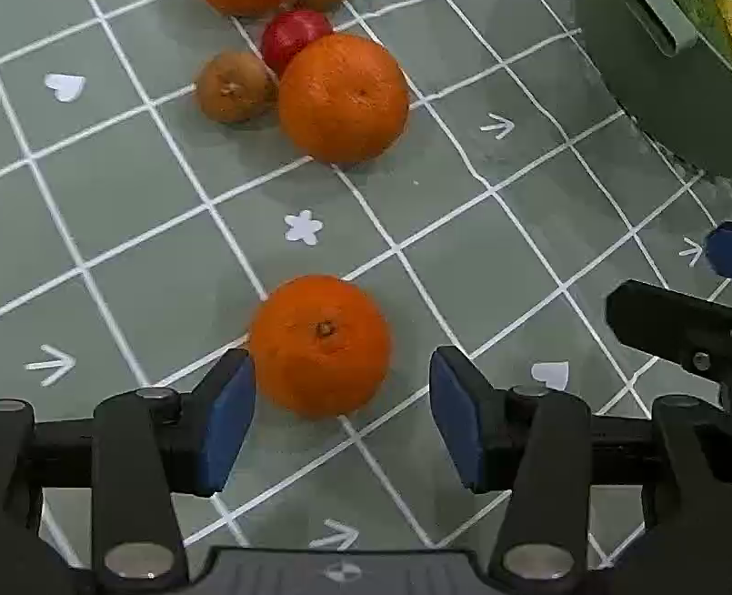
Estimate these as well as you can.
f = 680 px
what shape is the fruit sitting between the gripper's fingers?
round, like a ball
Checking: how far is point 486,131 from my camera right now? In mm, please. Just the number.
271
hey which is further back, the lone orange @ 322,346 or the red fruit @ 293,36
red fruit
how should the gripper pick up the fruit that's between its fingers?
close the fingers gently around its sides so it doesn't get squashed or roll away.
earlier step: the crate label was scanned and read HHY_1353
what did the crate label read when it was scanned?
HHY_1353
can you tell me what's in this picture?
a black gripper with blue pads is open around an orange fruit on a grey-green cloth with white grid lines, with more fruit towards the top and part of a green container in the top right corner.
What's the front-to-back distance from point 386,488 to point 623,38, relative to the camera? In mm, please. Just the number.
33
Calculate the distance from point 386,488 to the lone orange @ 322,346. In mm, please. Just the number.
59
